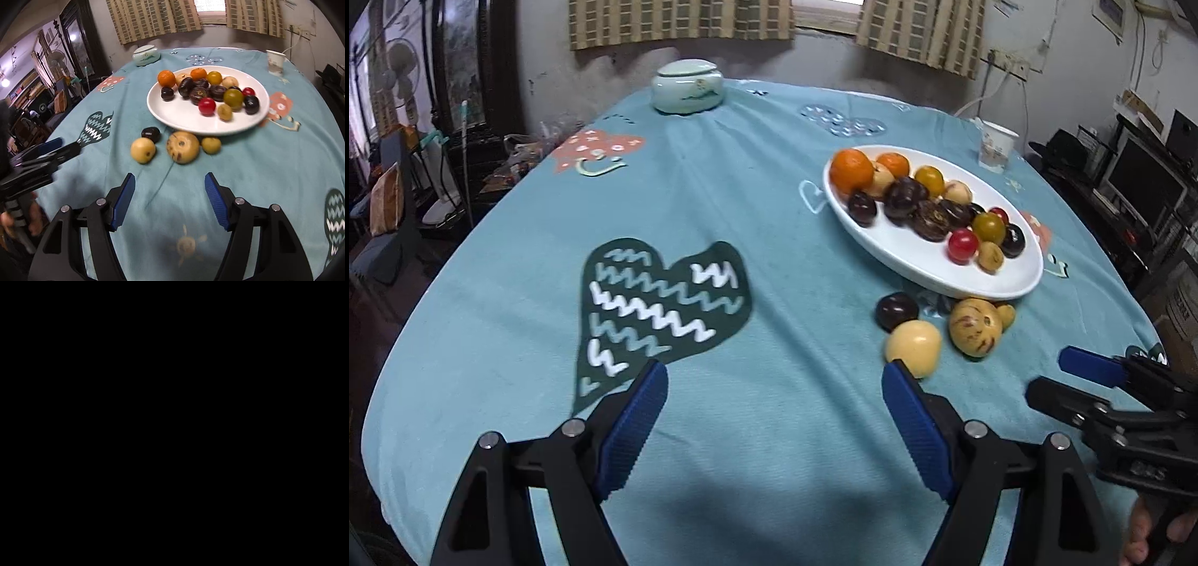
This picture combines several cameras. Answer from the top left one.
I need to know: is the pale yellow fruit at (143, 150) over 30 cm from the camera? Nope
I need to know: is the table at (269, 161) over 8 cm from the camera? Yep
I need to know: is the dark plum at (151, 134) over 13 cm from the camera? Yep
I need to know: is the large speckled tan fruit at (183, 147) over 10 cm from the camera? Yep
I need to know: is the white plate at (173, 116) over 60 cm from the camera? Nope
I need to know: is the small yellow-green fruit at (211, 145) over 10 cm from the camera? Yep
